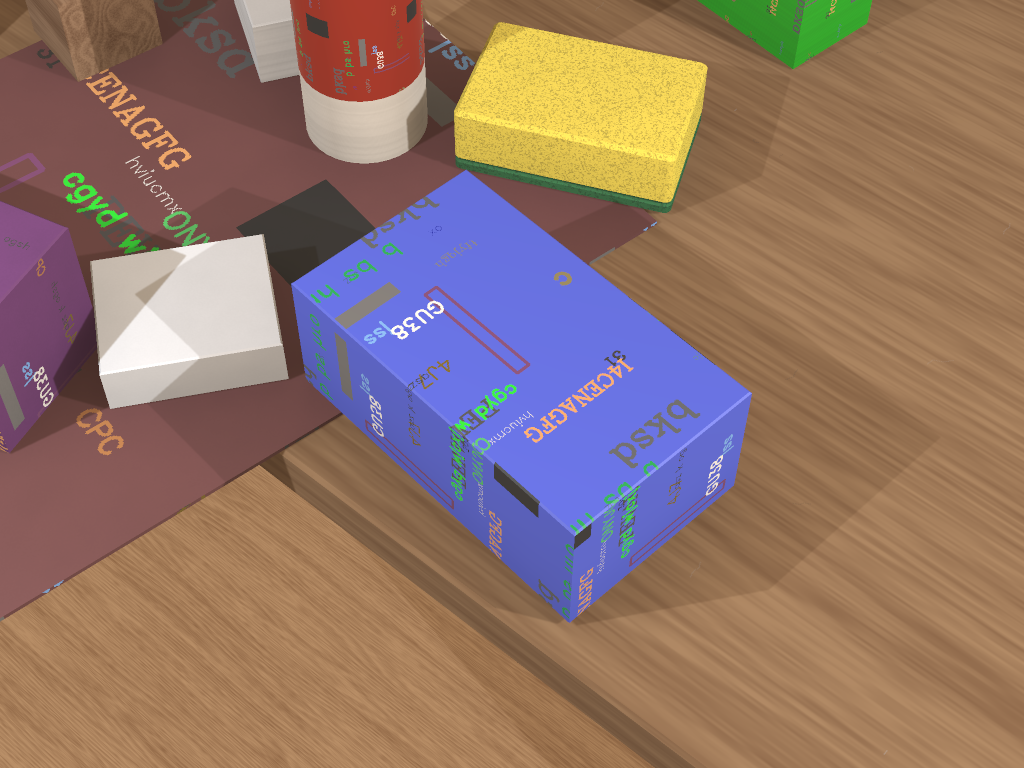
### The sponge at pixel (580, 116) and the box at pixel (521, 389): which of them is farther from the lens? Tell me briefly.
The sponge sits farther back.

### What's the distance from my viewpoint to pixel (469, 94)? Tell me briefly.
Estimated at 30.4 in.

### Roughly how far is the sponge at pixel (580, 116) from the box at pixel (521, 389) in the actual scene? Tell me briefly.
The distance is about 7.3 in.

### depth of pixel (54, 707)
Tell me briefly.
Pixel (54, 707) sits about 55.4 in away.

